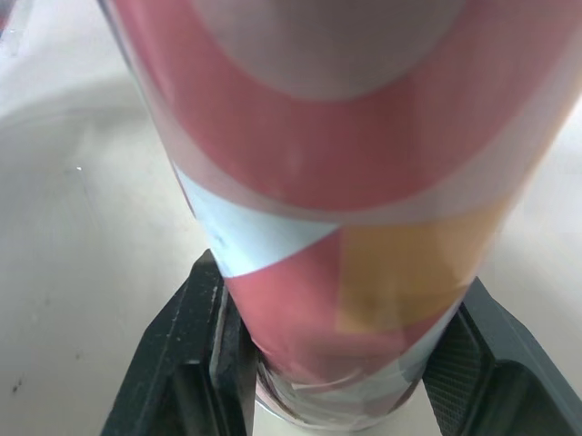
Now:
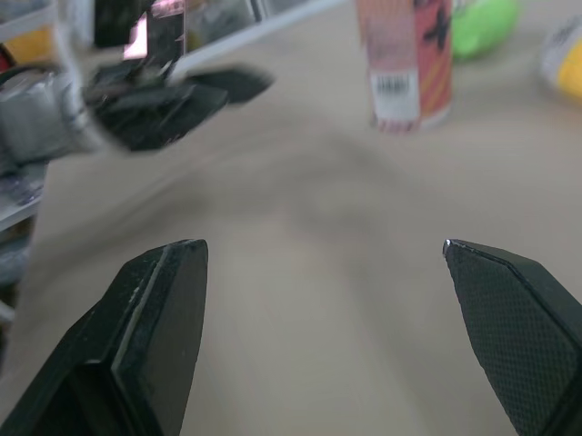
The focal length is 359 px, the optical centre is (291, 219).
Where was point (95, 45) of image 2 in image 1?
out of view
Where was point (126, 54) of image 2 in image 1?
out of view
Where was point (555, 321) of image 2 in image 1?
on the gripper
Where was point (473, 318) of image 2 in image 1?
on the gripper
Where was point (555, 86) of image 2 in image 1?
out of view
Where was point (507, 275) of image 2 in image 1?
on the gripper
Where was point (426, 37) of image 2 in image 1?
out of view
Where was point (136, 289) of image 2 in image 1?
on the gripper
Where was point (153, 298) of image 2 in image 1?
on the gripper
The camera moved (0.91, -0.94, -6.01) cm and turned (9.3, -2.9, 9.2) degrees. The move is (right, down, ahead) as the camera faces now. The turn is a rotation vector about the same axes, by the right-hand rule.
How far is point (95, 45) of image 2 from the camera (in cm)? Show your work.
In image 1: out of view, so can't triangulate
Depth by eye ≈ 23.0 cm
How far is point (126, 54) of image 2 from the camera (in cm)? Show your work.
In image 1: out of view, so can't triangulate
Depth by eye ≈ 24.1 cm
